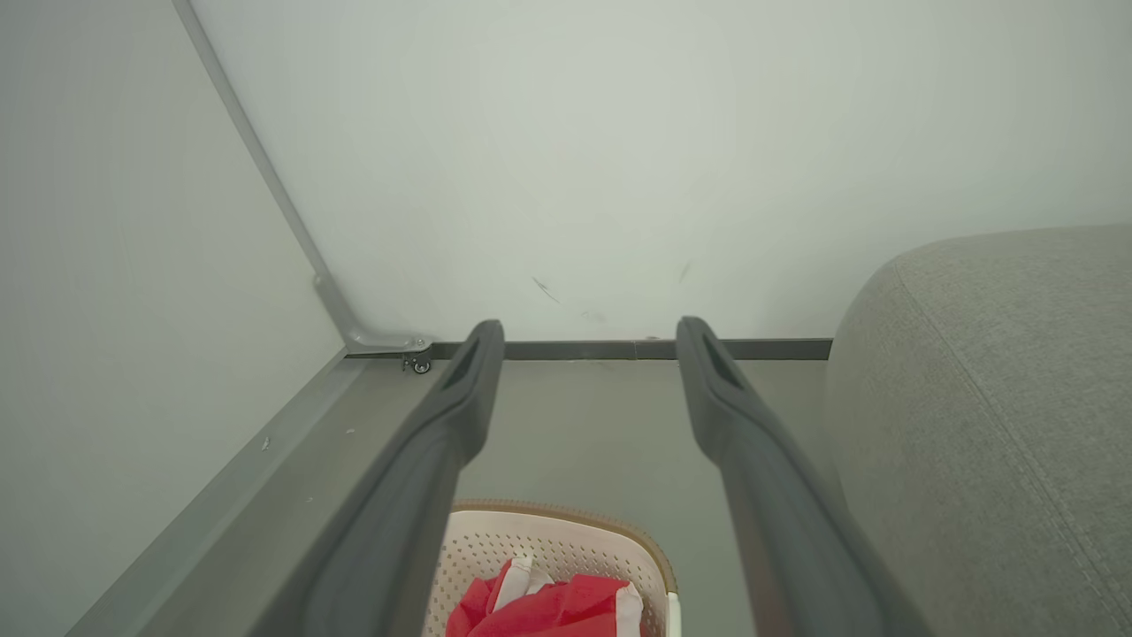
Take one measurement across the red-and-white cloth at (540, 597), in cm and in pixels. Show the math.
Real span ≈ 19.8 cm
Opposite edges: (464, 597), (639, 597)
Span in the image = 639 - 464 = 175 px
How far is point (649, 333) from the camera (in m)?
0.846
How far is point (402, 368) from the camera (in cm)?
102.4
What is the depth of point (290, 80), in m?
0.731
